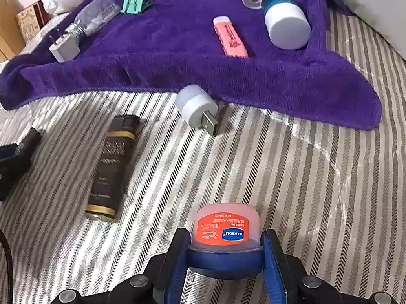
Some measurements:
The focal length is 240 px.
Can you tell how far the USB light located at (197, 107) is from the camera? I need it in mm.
approximately 145 mm

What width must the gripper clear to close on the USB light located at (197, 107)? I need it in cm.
approximately 2.2 cm

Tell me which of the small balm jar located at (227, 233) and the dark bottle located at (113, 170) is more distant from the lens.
the dark bottle

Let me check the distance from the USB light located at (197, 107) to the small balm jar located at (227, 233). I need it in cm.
approximately 8.0 cm

